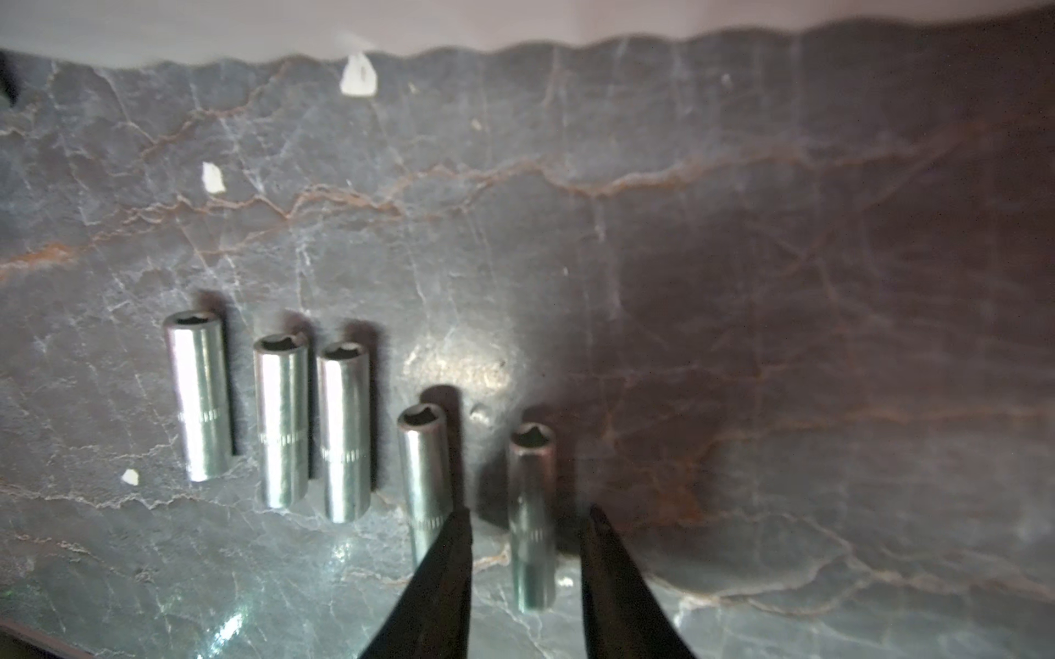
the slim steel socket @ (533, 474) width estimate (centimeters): 1.1
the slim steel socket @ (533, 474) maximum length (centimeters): 4.7
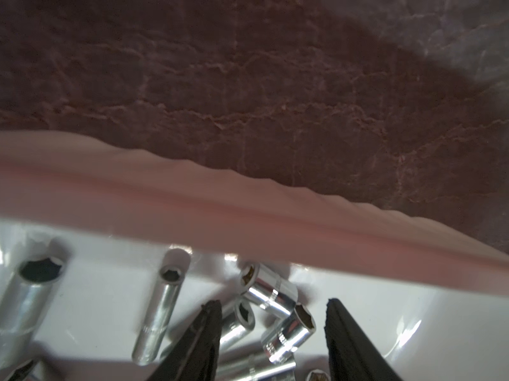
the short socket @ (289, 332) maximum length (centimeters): 3.0
